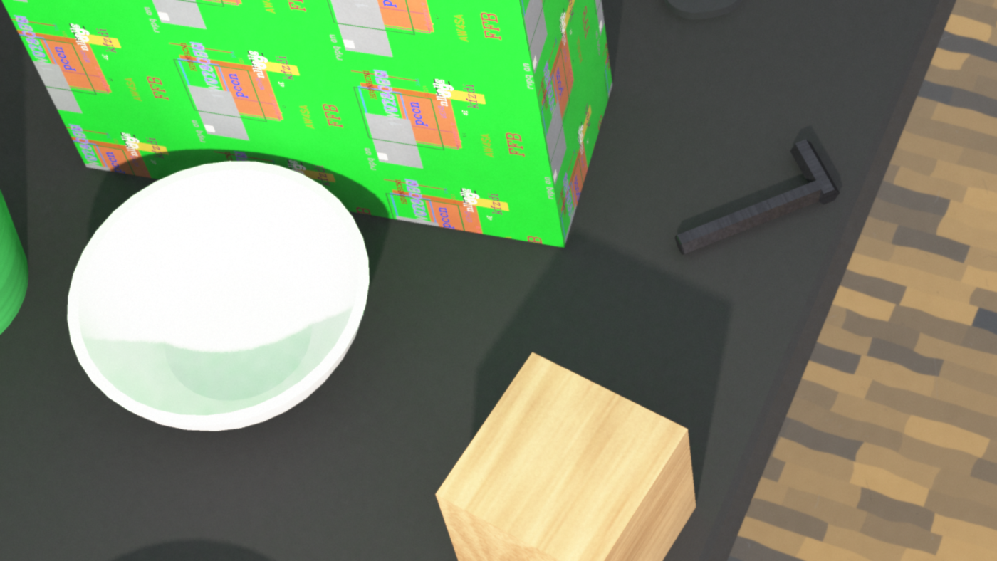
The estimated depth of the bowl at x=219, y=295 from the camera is 636 millimetres.
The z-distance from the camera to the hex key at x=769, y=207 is 627 millimetres.
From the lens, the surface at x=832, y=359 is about 1413 millimetres away.
